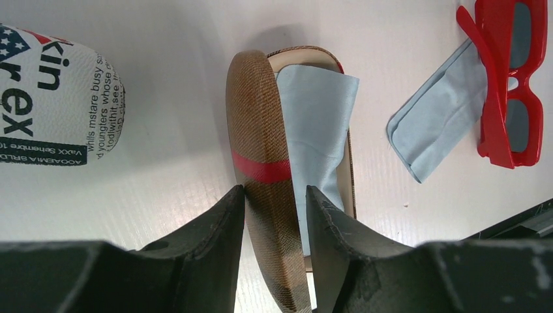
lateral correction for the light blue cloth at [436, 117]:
14 centimetres to the right
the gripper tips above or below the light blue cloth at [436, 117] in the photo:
below
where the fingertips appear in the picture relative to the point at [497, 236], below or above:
above
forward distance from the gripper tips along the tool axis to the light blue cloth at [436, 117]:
10 centimetres
